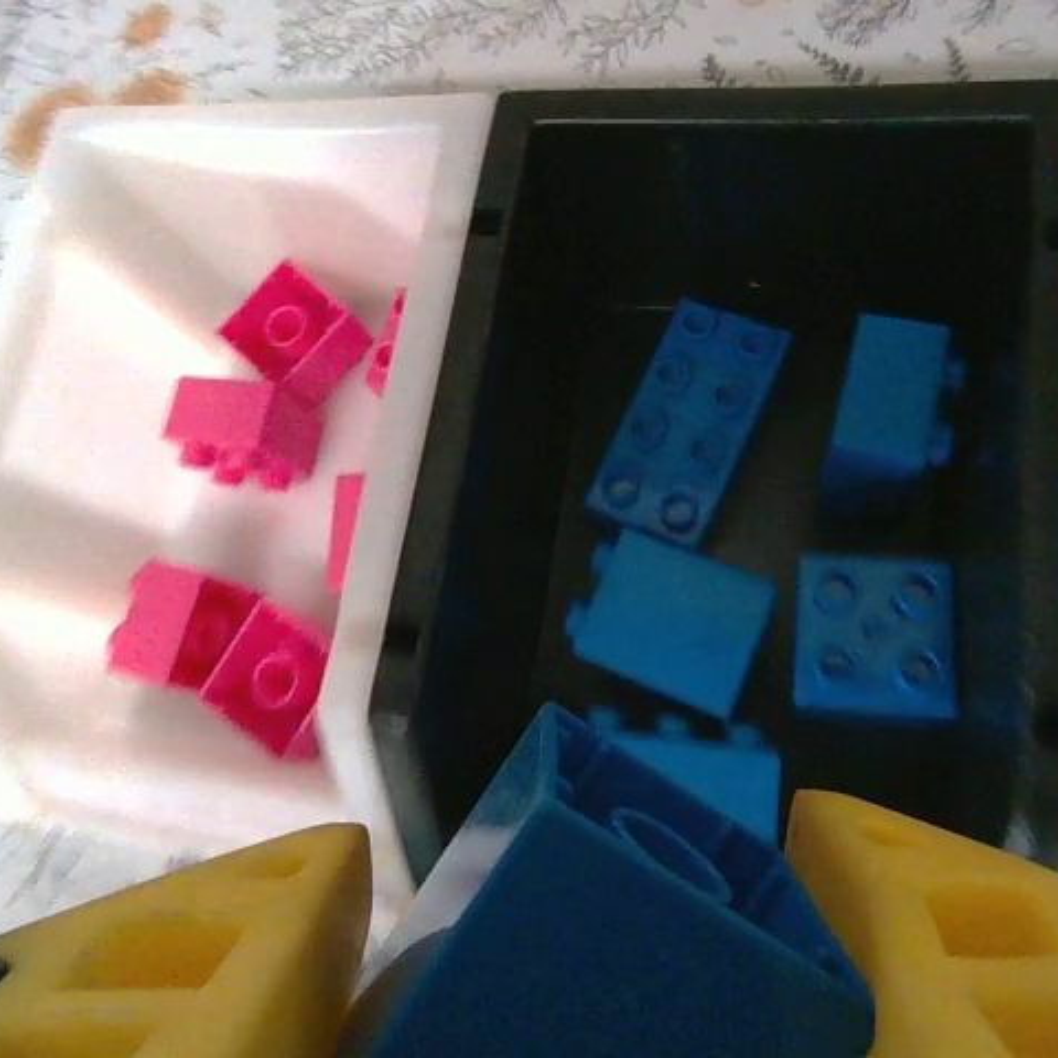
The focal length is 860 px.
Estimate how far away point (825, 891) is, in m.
0.076
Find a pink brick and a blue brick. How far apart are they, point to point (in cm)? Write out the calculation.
Pink brick: pixel (292, 329), depth ≈ 25.7 cm
Blue brick: pixel (713, 373), depth ≈ 22.2 cm
Gap in the image plane ≈ 12.1 cm
Depth gap = 25.7 - 22.2 = 3.5 cm
Distance = √(gap in the image plane² + depth gap²) = √(12.1² + 3.5²) = 12.6 cm
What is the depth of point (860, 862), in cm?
7.6
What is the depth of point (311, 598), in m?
0.250
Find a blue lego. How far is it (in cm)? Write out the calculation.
Location: (873, 638)
Opposite edges: (875, 558), (875, 717)
Size in the image = 717 - 558 = 159 px
Physical size ≈ 3.3 cm
Depth = focal length · physical size / size in the image = 860 · 3.3 / 159 = 17.8 cm
